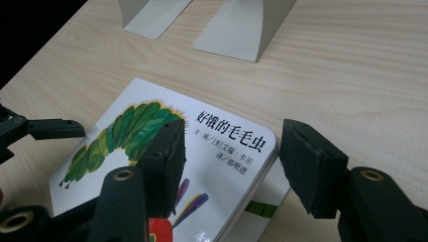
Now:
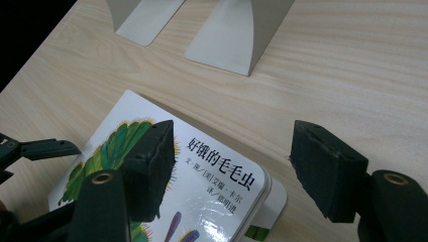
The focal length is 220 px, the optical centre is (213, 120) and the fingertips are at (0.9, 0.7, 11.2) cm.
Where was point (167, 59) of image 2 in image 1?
[175, 51]
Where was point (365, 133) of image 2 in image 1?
[372, 108]
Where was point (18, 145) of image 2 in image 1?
[25, 122]
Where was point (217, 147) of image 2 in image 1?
[227, 117]
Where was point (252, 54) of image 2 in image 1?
[260, 44]
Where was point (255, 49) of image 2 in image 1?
[263, 39]
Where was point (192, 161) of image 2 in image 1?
[201, 132]
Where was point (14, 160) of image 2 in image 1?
[19, 138]
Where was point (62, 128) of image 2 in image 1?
[65, 116]
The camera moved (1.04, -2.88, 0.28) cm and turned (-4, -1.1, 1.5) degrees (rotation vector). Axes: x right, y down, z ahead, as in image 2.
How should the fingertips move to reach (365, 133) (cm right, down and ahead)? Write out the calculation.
Same point in image 1: (372, 108)
Lens distortion: small
With the camera's turn undone = (372, 108) rotated by (4, 1.1, -1.5) degrees = (379, 88)
Parallax in y = 88 - 133 = -45 px
Pixels from centre = 88 - 120 = -32 px
Depth = (focal length × move down - pixels from centre × move ahead) / parallax = (220 × (-2.88) - (-32) × 0.28) / (-45) = (-633.6 - (-8.96)) / (-45) = -624.64 / (-45) = 13.9 cm
Right of the camera = (x - centre x) × depth / focal length = (365 - 213) × 13.9 / 220 = 9.6 cm
Down from the camera = (y - centre y) × depth / focal length = (133 - 120) × 13.9 / 220 = 0.8 cm
Offset = (right, down, depth) - fingertips = (9.6, 0.8, 13.9) - (0.9, 0.7, 11.2) = (8.7, 0.1, 2.7) cm
Between the fingers? no
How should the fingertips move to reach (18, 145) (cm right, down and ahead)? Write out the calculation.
Same point in image 1: (25, 122)
Lens distortion: small
With the camera's turn undone = (25, 122) rotated by (4, 1.1, -1.5) degrees = (32, 112)
Parallax in y = 112 - 145 = -33 px
Pixels from centre = 112 - 120 = -8 px
Depth = (focal length × move down - pixels from centre × move ahead) / parallax = (220 × (-2.88) - (-8) × 0.28) / (-33) = (-633.6 - (-2.24)) / (-33) = -631.36 / (-33) = 19.1 cm
Right of the camera ≈ -17.1 cm
Down from the camera ≈ 2.2 cm
Offset = (right, down, depth) - fingertips = (-17.1, 2.2, 19.1) - (0.9, 0.7, 11.2) = (-18.0, 1.5, 7.9) cm
Between the fingers? no
